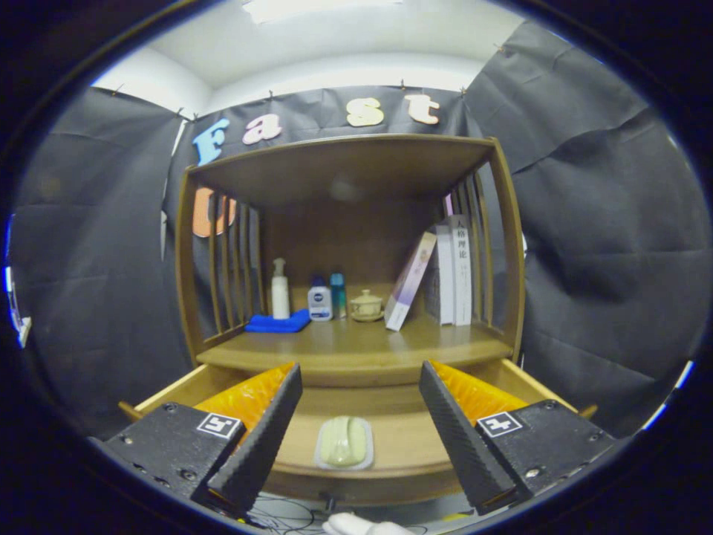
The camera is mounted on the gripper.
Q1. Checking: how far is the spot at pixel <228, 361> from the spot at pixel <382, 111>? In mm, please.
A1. I get 1387 millimeters.

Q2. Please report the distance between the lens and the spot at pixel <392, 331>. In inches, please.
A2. Somewhere near 19.2 inches.

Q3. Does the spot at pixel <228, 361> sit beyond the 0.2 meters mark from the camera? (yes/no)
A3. yes

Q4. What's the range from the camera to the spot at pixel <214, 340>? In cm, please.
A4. The spot at pixel <214, 340> sits about 38.8 centimeters away.

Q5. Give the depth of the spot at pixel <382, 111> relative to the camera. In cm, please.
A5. 102.4 centimeters or so.

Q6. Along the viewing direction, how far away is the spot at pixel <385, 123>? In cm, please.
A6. 102.4 centimeters, roughly.

